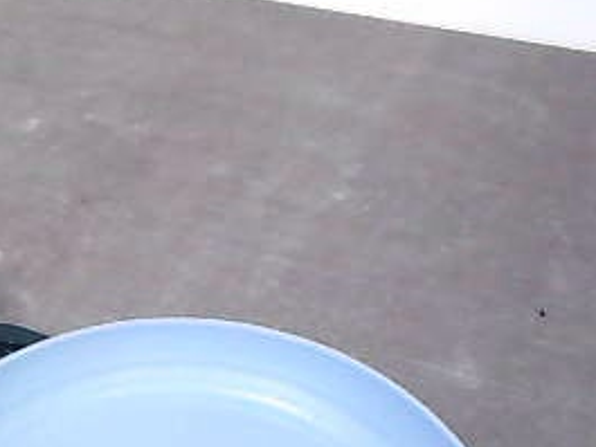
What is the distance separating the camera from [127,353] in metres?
0.38

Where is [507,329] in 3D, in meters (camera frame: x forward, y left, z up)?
(0.449, -0.090, -0.046)

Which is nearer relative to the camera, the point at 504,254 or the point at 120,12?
the point at 504,254

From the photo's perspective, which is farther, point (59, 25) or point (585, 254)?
point (59, 25)

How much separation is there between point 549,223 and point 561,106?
0.13 meters

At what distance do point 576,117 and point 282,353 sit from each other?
309mm

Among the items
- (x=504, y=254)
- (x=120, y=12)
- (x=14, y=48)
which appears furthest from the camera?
(x=120, y=12)

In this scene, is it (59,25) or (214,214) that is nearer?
(214,214)

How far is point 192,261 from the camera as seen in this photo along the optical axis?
1.555ft

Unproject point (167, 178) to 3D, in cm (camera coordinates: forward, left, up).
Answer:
(53.5, 6.8, 2.4)

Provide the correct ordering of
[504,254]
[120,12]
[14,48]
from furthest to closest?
[120,12], [14,48], [504,254]

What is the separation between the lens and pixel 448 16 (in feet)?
2.34

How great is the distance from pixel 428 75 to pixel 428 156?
0.335 feet

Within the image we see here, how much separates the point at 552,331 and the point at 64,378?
21.2 centimetres

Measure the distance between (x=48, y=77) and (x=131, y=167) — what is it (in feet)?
0.39

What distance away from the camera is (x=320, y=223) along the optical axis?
0.51 metres

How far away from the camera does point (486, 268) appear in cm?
48.6

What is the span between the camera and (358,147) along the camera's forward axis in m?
0.58

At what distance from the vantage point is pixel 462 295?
46.7 centimetres

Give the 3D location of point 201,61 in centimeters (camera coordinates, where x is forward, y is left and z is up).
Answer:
(65.4, 6.2, 10.2)

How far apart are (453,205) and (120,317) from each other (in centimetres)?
18.8

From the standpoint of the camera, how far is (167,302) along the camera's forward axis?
447mm

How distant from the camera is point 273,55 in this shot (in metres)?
0.67
